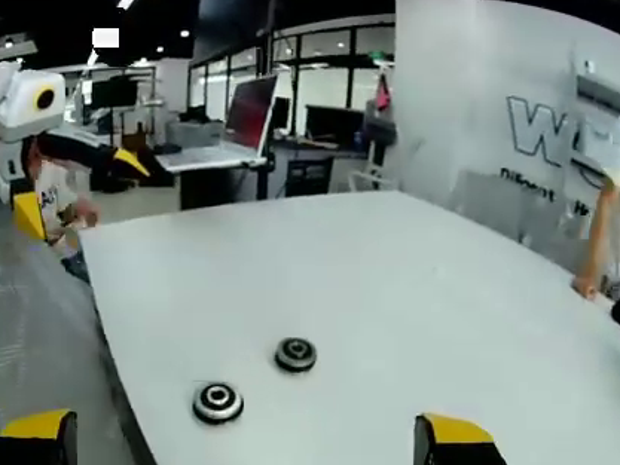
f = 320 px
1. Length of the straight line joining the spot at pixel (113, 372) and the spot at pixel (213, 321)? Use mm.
~131 millimeters
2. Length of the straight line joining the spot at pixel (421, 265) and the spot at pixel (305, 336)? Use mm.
~325 millimeters
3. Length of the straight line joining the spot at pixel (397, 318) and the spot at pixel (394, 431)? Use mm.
~183 millimeters
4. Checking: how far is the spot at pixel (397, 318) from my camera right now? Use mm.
~406 millimeters
